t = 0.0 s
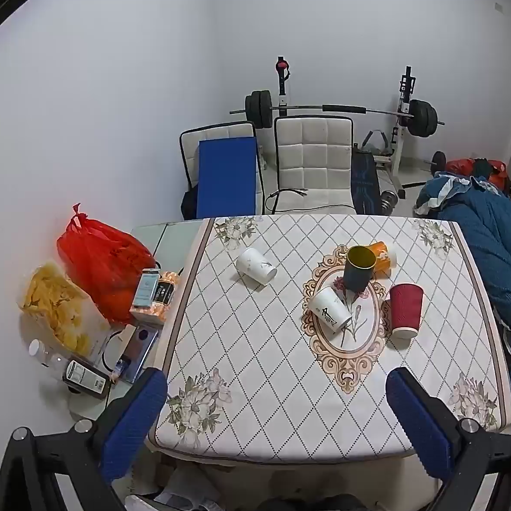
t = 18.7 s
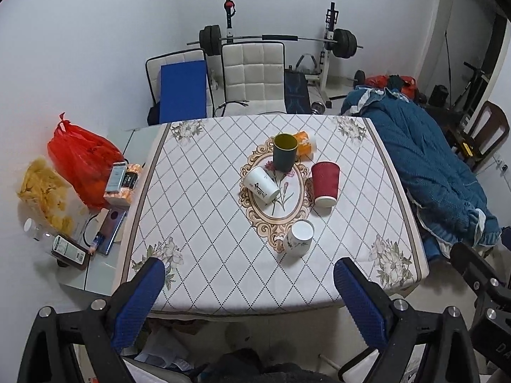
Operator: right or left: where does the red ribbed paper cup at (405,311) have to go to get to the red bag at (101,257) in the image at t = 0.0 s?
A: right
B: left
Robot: B
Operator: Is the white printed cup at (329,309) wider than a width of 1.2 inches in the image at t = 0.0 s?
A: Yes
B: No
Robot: A
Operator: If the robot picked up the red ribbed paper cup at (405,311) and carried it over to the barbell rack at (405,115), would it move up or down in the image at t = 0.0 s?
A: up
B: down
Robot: A
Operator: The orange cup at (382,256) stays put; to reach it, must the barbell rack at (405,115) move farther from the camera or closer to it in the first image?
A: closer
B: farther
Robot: A
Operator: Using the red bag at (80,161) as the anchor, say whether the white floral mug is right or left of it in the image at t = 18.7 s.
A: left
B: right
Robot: B
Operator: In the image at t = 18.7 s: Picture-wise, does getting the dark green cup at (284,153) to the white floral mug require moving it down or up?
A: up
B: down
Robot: B
